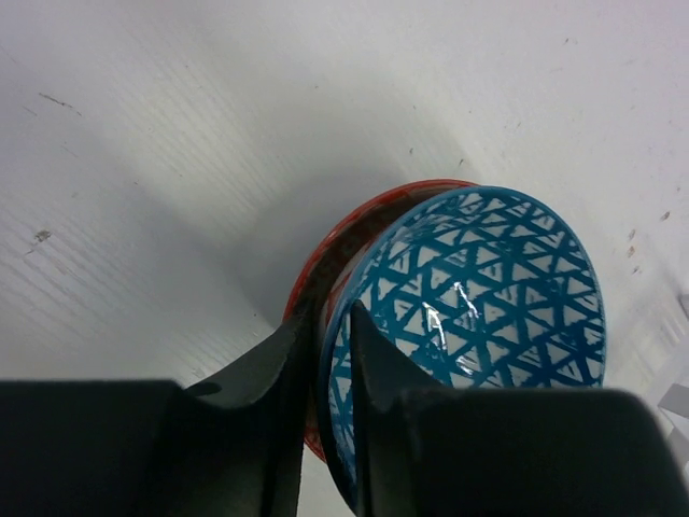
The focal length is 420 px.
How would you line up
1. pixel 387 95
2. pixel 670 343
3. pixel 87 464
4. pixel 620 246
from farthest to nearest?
pixel 670 343
pixel 620 246
pixel 387 95
pixel 87 464

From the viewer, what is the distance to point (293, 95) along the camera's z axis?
0.583 ft

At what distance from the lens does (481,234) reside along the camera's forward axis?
16.6 centimetres

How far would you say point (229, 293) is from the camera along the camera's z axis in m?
0.179

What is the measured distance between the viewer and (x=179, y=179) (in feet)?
0.544

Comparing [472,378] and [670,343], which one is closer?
[472,378]

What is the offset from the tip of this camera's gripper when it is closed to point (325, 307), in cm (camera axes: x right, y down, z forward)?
(-0.1, -0.9, -0.3)

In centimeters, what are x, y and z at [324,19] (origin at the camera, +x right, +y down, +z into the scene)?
(-1.2, -10.4, 17.8)

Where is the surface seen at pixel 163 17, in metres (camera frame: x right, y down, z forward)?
(-0.071, -0.092, 0.157)

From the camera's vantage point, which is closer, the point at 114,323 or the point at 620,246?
the point at 114,323

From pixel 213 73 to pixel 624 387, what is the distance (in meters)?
0.311

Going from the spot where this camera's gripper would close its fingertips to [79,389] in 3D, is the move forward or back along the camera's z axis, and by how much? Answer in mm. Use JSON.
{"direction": "back", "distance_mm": 114}

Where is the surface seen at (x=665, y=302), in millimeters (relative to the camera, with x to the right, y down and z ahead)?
(216, 28, 285)

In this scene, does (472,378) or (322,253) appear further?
(472,378)

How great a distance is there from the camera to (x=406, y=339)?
6.89 inches

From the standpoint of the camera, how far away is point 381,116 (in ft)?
0.633

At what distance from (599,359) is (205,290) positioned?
0.518 feet

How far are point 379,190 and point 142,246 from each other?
0.104 m

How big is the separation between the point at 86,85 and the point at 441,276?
0.153 m

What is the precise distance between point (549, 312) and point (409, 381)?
0.360ft

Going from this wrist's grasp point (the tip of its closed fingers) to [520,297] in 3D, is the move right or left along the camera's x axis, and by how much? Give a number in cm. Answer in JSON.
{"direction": "right", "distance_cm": 7.7}

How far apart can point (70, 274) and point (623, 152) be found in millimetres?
296

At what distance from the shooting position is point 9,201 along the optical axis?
0.147 m

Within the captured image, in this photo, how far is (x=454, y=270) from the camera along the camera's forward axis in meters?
0.174

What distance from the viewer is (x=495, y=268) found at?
0.172 meters

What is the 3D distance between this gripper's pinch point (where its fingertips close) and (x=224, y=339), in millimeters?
57

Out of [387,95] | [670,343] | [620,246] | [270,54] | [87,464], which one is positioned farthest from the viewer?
[670,343]
